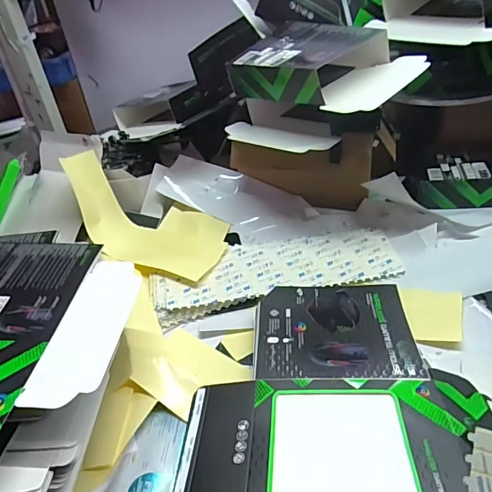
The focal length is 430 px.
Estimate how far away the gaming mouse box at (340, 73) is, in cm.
63.8
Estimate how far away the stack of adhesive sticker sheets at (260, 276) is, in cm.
65.0
